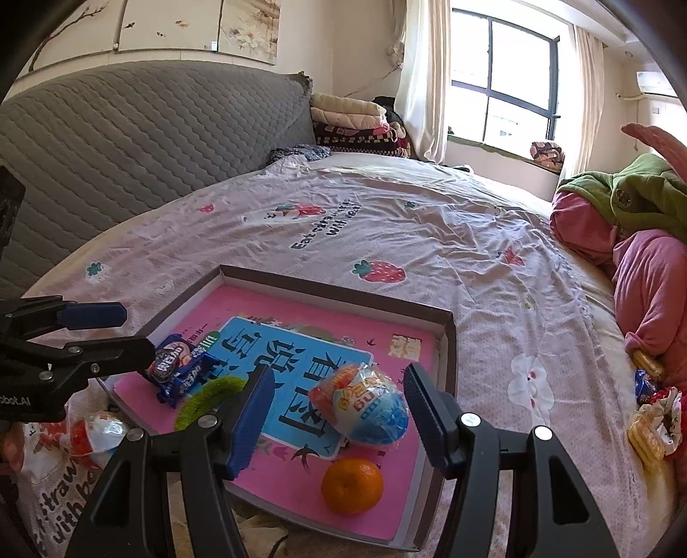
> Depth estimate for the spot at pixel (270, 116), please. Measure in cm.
109.3 centimeters
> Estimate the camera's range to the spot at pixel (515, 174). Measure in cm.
201.9 centimeters
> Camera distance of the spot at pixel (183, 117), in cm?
64.5 centimeters
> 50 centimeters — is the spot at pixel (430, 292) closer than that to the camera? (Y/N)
Y
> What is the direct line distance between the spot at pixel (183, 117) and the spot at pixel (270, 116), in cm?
57.4 centimeters
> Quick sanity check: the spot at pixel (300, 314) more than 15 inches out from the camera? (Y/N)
N
